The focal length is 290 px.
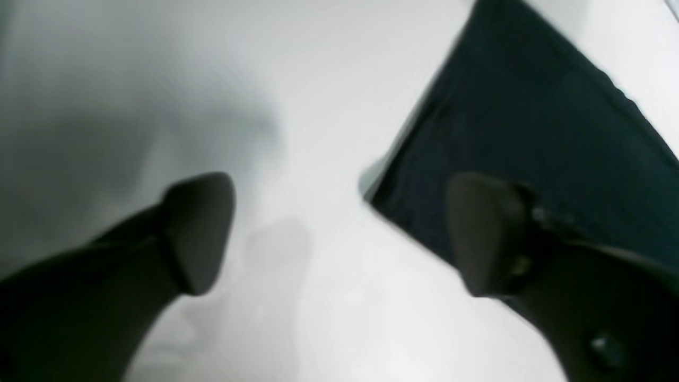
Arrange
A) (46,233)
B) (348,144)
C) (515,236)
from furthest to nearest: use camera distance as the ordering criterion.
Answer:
1. (348,144)
2. (46,233)
3. (515,236)

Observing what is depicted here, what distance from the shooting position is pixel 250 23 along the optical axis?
0.231m

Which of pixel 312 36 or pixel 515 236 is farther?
pixel 312 36

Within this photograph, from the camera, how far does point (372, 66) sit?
25.1 centimetres

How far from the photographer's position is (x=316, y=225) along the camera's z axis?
0.196m

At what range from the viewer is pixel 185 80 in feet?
0.661

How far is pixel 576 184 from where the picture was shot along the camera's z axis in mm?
283

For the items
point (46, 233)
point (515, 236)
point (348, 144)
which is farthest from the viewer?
point (348, 144)

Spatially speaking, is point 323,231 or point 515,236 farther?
point 323,231

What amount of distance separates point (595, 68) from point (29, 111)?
1.768ft

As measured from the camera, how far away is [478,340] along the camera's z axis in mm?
207

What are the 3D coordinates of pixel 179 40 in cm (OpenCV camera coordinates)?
(-12.2, -11.2, 20.9)

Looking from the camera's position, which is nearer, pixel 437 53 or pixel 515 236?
pixel 515 236

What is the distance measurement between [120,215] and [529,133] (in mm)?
341

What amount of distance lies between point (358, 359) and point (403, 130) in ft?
0.563

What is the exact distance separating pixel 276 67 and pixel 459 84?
16.9cm

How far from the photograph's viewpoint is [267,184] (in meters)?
0.195

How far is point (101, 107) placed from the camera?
180 mm

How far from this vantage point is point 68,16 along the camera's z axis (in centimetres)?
19.1

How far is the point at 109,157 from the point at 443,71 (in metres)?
0.272

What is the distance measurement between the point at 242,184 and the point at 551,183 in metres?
0.277

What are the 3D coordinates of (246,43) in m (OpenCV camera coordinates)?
(-0.077, -0.118, 0.225)

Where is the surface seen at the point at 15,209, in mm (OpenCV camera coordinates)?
(-178, 8, 152)
